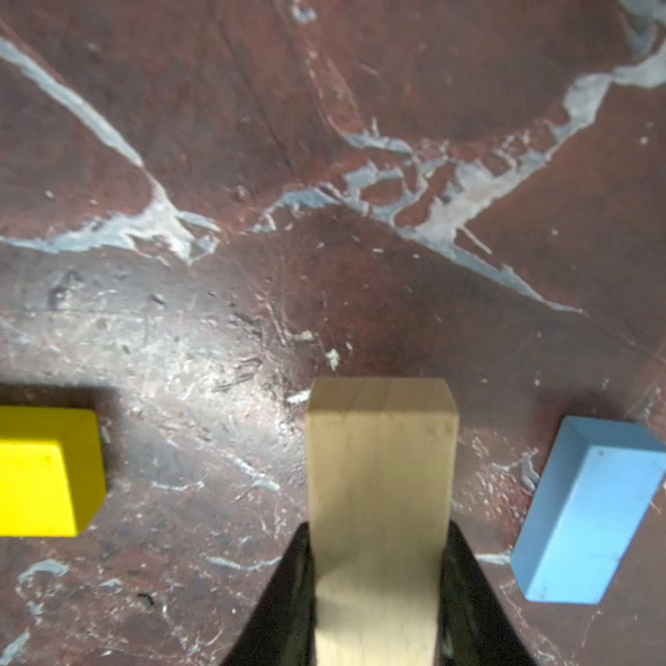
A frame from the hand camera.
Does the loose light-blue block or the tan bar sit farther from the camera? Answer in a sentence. Between the loose light-blue block and the tan bar, the more distant from the lens is the loose light-blue block.
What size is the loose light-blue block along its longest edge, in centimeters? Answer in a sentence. Judging from the image, the loose light-blue block is about 6.4 cm long.
